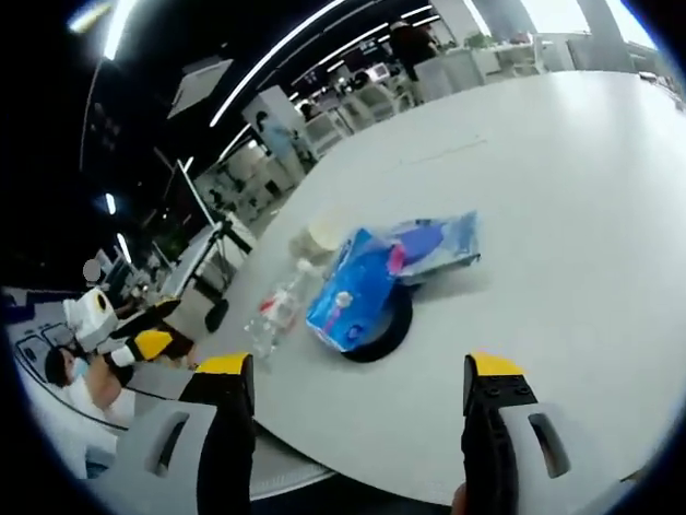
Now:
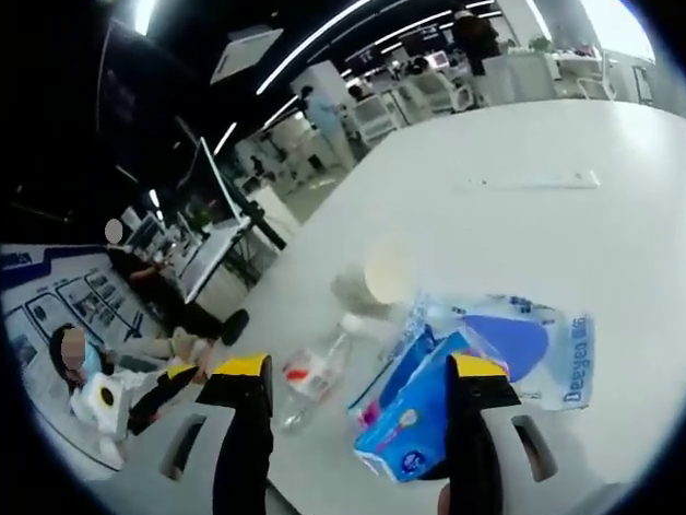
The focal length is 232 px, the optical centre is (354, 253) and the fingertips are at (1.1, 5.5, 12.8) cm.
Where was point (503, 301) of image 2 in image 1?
[410, 224]
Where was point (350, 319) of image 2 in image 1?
[303, 263]
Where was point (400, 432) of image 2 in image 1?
[342, 312]
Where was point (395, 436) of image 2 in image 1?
[339, 316]
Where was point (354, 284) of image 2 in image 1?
[303, 239]
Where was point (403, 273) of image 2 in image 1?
[340, 227]
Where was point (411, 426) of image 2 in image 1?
[349, 307]
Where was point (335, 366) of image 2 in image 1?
[296, 298]
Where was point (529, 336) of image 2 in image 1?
[430, 234]
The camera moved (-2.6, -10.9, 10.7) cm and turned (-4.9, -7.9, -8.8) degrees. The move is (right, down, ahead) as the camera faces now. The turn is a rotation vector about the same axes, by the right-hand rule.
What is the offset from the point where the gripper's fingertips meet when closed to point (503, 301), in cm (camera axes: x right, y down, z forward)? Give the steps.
In image 1: (410, 224)
Lens distortion: too large to triangulate
Estimated depth ≈ 21.7 cm
Right of the camera ≈ 16.7 cm
Down from the camera ≈ 5.3 cm
From the fingertips = (right, down, depth) - fingertips = (16.7, 5.3, 21.7) - (1.1, 5.5, 12.8) = (15.6, -0.2, 8.9) cm
Between the fingers? no
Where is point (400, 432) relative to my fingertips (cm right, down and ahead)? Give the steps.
In image 1: (342, 312)
Lens distortion: too large to triangulate
Estimated depth ≈ 14.8 cm
Right of the camera ≈ 3.9 cm
Down from the camera ≈ 15.0 cm
From the fingertips = (right, down, depth) - fingertips = (3.9, 15.0, 14.8) - (1.1, 5.5, 12.8) = (2.8, 9.5, 2.0) cm
Between the fingers? no
